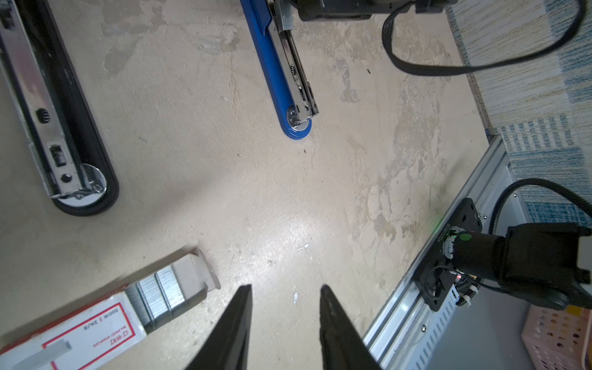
**How far must I translate sideways so my jaws align with the black stapler @ (48, 112) (centimeters)?**
left 14.3 cm

**How far must I translate sideways so my jaws align with the staples @ (156, 298) (centimeters)?**
left 10.1 cm

**Report the distance the staples @ (156, 298) lies ahead of the fingertips along the gripper's heading. Report lengths in centimeters.**
4.9 cm

**To aim straight at the black stapler @ (48, 112), how far up or down in the gripper's own frame should the gripper travel (centimeters)?**
up 6.5 cm

**How far from the camera would you say the black stapler @ (48, 112) is (centimeters)?**
12.7 cm

